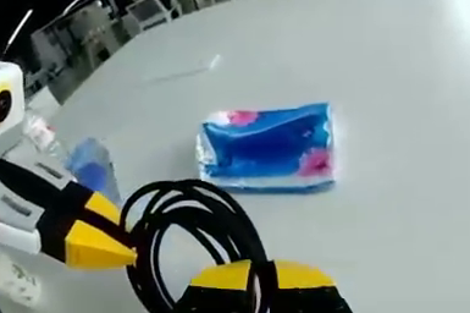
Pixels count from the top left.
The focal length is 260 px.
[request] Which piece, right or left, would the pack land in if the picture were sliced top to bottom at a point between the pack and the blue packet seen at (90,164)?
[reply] right
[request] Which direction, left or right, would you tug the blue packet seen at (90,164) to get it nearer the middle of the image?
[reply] right
